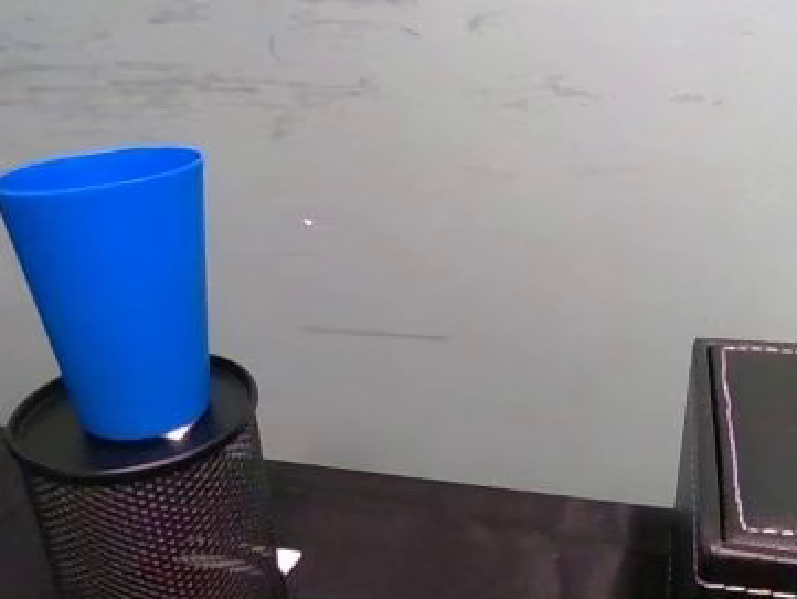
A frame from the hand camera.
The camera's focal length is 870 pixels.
- From this photo, how wide is the blue cup, in centimeters? Use a full sentence.
- To grasp the blue cup, the gripper must open about 5.0 cm.
- I'd like the real length of the blue cup, please. Answer in centimeters. Use a full sentence.
- At its longest, the blue cup measures roughly 9.4 cm.
